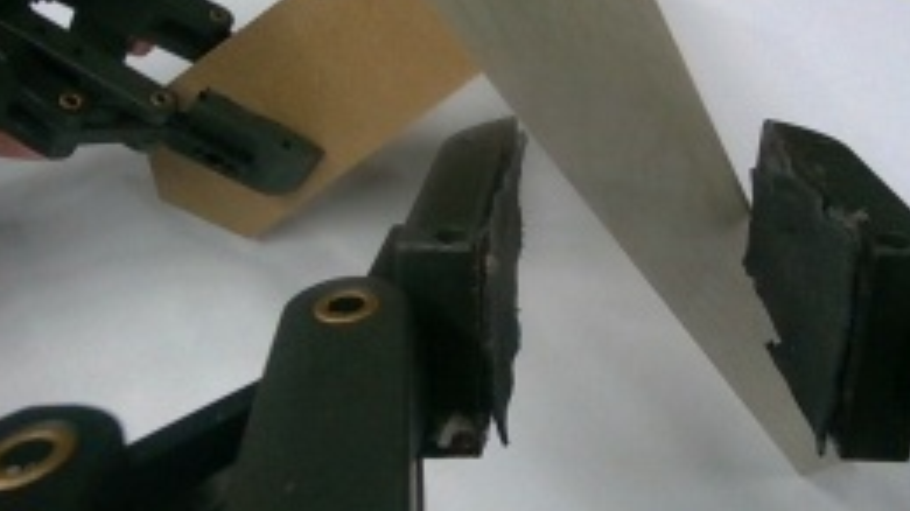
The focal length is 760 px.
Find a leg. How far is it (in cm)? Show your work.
Pixel: (330, 64)
Edge pixels: (242, 28), (347, 168)
Apparent size = sqrt((347 - 242)**2 + (168 - 28)**2) = 175 px
True size ~ 5.2 cm
Distance = focal length * true size / apparent size = 760 * 5.2 / 175 = 22.6 cm
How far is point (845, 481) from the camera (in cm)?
20.9
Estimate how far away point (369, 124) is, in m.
0.230
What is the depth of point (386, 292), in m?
0.071
